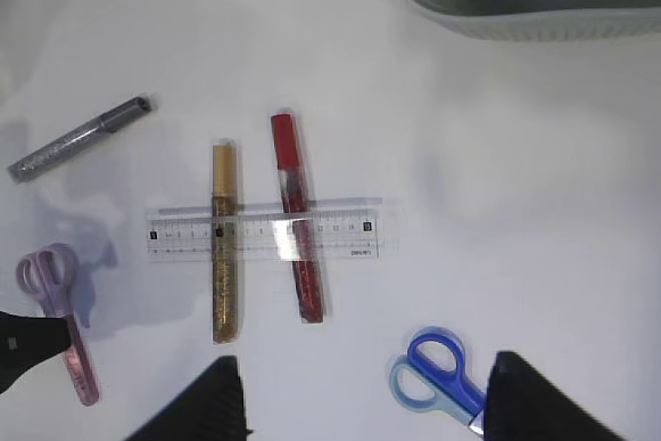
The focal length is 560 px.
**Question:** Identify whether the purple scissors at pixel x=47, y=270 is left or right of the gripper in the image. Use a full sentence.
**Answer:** The purple scissors at pixel x=47, y=270 is positioned to the gripper's left.

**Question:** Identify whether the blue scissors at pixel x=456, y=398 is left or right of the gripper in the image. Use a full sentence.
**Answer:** The blue scissors at pixel x=456, y=398 is positioned to the gripper's right.

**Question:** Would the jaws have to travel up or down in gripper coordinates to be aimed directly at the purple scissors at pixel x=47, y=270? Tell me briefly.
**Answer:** It's down.

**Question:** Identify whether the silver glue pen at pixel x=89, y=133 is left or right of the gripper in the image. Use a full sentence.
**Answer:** The silver glue pen at pixel x=89, y=133 is positioned to the gripper's left.

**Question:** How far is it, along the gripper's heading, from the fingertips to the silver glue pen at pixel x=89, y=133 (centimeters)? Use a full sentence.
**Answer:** For the fingertips to be even with the silver glue pen at pixel x=89, y=133, the arm must advance 29.1 cm.

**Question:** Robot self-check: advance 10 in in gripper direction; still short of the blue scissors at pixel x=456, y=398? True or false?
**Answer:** false

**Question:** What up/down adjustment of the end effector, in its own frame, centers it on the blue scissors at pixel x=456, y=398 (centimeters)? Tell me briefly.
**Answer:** It's 14.2 cm down in the gripper's frame.

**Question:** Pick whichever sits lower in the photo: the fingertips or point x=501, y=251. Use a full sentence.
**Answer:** In the photo, the fingertips appear lower than point x=501, y=251.

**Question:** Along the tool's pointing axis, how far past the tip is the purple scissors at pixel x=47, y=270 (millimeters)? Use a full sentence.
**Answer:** In the pointing direction, the distance still to close between the jaws and the purple scissors at pixel x=47, y=270 is 288 mm.

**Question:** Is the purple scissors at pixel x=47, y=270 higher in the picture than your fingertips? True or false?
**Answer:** True.

